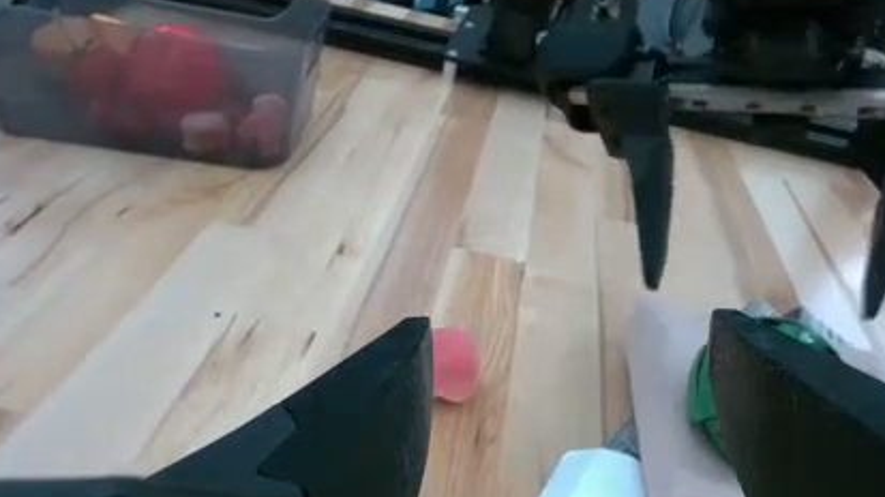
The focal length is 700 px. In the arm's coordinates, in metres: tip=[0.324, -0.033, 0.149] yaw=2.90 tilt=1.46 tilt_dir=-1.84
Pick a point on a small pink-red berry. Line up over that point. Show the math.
Small pink-red berry: at (451, 365)
Spot straight below the gripper: below the image
Error right in the image: about -0.005 m
Error up in the image: about 0.149 m
Image right, in the arm's axes = (cos(yaw), sin(yaw)) = (cos(2.90), sin(2.90)) = (-0.971, 0.239)
Image up, in the arm's axes = (-sin(yaw), cos(yaw)) = (-0.239, -0.971)
Move = error right * image right + error up * image up = -0.005 * (-0.971, 0.239) + 0.149 * (-0.239, -0.971) = (-0.031, -0.146) m
Target = tip + move = (0.324, -0.033) + (-0.031, -0.146) = (0.293, -0.179) m
Length of the move = sqrt((-0.031)^2 + (-0.146)^2) = 0.149 m
Already lined up (within 0.02 m)? 0.149 >= 0.02, so no
